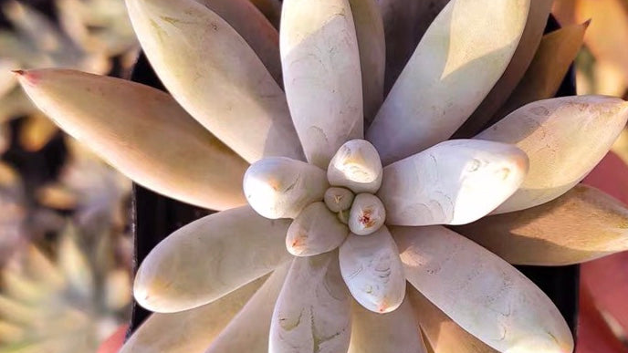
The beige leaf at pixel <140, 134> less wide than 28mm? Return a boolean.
true
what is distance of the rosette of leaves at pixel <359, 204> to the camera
173mm
